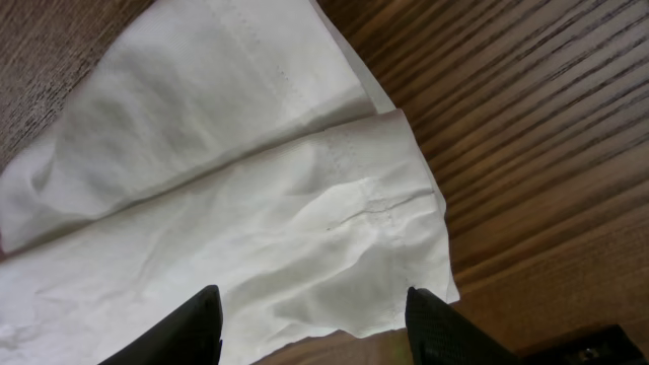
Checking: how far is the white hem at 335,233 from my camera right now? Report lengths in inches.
6.0
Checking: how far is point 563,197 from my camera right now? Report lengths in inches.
5.8
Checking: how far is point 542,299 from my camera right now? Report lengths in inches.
7.3
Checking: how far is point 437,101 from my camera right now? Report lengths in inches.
5.0
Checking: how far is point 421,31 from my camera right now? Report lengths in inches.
4.5
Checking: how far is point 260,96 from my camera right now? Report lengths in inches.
4.8
